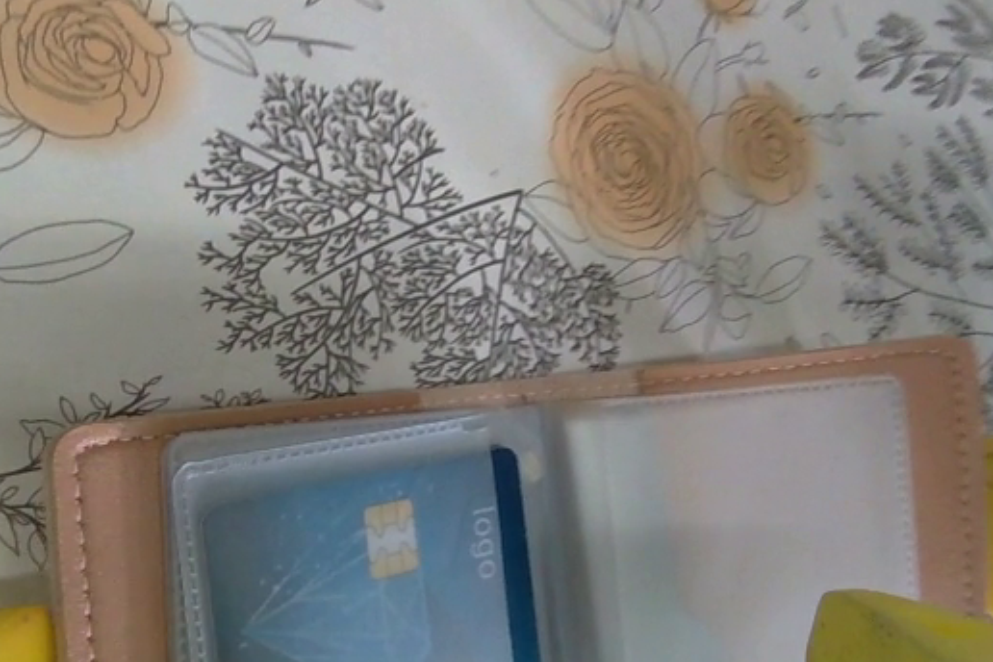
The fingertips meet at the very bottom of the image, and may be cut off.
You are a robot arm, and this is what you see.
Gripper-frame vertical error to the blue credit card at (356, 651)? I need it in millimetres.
16 millimeters down
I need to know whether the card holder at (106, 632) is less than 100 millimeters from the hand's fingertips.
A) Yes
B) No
A
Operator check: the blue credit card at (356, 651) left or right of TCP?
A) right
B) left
B
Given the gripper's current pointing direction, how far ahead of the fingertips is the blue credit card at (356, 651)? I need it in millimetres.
12 millimeters
